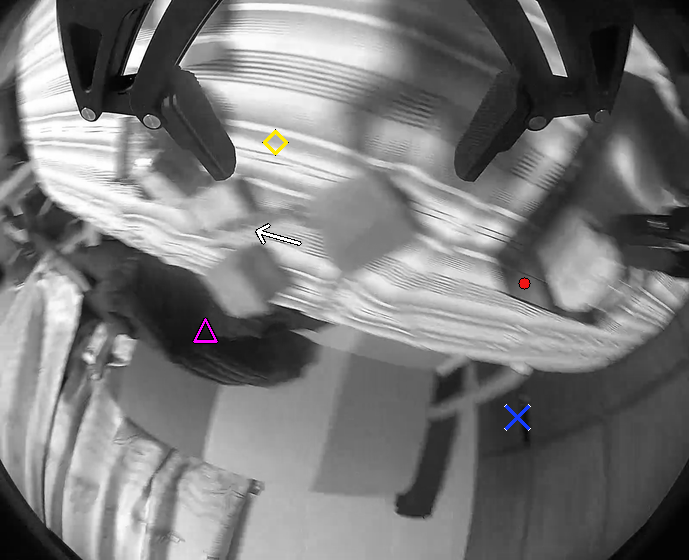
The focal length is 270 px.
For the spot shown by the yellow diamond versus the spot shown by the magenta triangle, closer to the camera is the spot shown by the yellow diamond.
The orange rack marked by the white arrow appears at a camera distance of 24.8 cm.
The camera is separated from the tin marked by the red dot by 27.0 cm.
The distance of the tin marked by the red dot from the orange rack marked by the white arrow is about 31.0 cm.
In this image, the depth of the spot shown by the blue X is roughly 86.4 cm.
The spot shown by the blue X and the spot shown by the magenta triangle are 129.4 cm apart.
